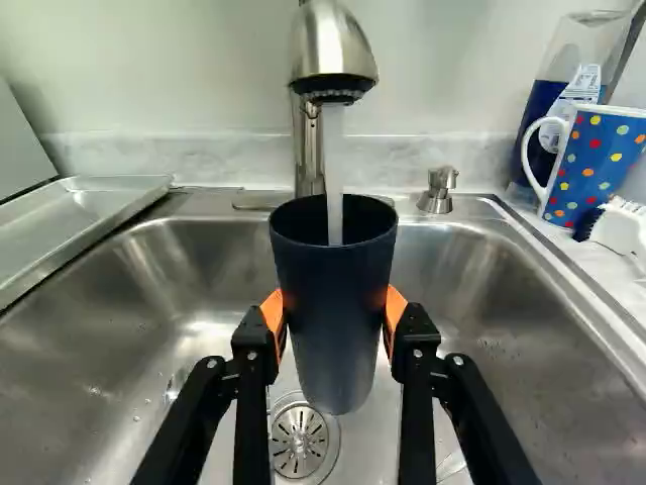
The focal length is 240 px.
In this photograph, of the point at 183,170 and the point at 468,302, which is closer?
the point at 468,302

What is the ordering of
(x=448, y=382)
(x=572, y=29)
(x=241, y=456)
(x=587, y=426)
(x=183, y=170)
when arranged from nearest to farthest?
(x=241, y=456)
(x=448, y=382)
(x=587, y=426)
(x=572, y=29)
(x=183, y=170)

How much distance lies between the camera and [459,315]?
0.36 metres

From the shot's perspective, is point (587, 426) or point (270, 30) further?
point (270, 30)

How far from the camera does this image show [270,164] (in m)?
0.44

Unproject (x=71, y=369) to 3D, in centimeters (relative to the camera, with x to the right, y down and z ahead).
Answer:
(-30.2, 13.6, 27.0)

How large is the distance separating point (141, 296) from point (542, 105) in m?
0.64

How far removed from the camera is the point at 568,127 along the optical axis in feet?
0.93

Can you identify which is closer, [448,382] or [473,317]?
[448,382]

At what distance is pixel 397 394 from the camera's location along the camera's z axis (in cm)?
34.3

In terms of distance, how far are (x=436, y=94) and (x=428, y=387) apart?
0.43 meters

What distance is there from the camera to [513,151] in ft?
1.31

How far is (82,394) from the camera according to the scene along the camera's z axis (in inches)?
10.96

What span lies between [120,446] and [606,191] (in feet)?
2.20

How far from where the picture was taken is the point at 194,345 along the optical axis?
40.5 centimetres

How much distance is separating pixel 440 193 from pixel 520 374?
0.805 ft

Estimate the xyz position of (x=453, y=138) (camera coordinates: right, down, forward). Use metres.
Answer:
(0.201, -0.187, 0.398)

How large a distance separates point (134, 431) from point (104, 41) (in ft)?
1.88

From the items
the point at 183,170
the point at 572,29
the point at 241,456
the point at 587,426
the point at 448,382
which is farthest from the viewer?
the point at 183,170

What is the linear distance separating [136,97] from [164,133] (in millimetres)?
65

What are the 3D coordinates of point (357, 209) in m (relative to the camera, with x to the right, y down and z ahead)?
(0.015, -0.025, 0.144)

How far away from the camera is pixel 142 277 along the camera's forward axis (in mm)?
365

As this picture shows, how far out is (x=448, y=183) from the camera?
0.34 metres
